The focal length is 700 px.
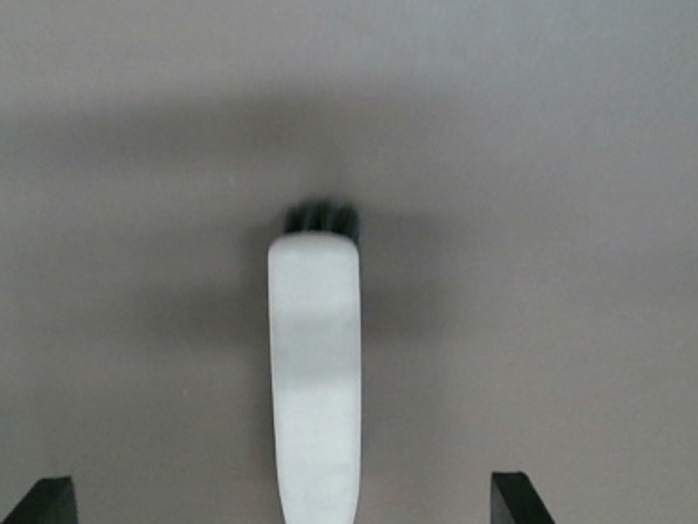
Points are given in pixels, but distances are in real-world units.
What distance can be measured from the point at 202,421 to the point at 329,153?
0.528 feet

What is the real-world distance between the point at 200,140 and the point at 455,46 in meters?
0.126

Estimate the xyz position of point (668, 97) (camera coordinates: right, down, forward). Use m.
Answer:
(0.144, -0.075, 0.315)

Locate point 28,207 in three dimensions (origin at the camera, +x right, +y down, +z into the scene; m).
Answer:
(-0.160, -0.027, 0.344)

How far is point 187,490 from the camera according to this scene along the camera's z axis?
391 mm

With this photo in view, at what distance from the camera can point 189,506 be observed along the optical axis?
39.4cm

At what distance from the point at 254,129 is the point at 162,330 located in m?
0.117

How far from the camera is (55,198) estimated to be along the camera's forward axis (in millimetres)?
343

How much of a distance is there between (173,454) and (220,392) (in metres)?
0.047

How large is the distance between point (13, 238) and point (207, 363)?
11.7 centimetres

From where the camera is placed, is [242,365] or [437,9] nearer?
[437,9]

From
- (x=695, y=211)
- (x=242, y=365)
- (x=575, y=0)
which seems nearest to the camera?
(x=575, y=0)

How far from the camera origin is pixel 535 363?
0.362 meters

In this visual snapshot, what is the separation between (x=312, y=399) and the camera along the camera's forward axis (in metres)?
0.312

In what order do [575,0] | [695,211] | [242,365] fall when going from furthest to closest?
1. [242,365]
2. [695,211]
3. [575,0]

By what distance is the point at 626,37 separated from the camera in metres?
0.308

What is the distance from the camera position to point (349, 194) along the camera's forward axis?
335 millimetres

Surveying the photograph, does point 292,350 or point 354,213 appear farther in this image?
point 354,213

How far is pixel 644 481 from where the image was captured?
1.242ft

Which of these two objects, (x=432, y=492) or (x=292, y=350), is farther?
(x=432, y=492)

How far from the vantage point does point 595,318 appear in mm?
353

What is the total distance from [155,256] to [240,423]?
0.331ft

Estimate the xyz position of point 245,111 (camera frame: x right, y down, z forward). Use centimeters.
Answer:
(-4.8, -7.0, 32.4)
